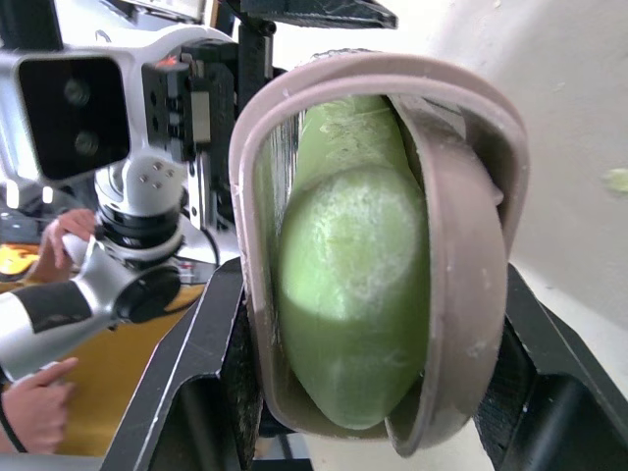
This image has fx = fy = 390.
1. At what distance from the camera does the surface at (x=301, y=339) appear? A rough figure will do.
6 cm
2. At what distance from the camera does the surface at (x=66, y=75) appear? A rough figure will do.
12 cm
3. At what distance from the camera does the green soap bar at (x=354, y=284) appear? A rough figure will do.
5 cm
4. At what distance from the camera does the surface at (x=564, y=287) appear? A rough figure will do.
11 cm
